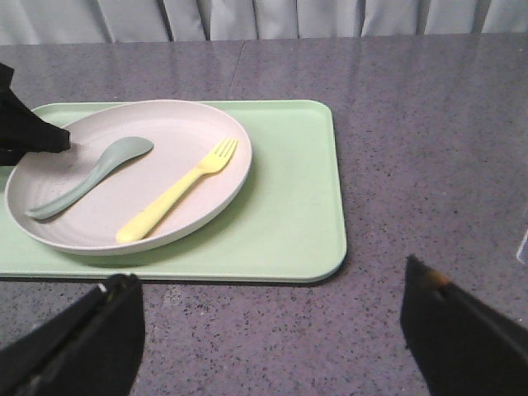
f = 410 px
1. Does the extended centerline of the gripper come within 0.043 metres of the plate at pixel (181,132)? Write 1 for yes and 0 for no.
0
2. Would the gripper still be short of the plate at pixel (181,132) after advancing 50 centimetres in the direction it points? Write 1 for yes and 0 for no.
0
